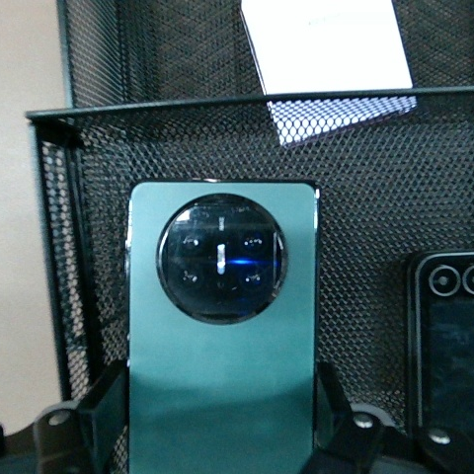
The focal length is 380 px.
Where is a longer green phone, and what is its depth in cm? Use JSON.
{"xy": [222, 264], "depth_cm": 13.6}
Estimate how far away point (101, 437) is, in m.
0.12
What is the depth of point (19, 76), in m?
0.28
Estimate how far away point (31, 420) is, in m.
0.30
